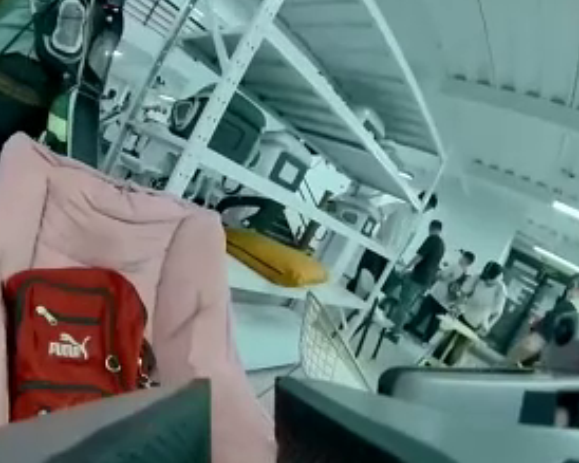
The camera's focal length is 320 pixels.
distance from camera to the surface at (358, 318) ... 2.5 meters.
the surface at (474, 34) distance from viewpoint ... 2.1 meters.
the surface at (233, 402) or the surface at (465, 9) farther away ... The surface at (465, 9).
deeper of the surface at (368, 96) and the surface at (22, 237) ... The surface at (368, 96).
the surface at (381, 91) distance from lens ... 1.8 meters.
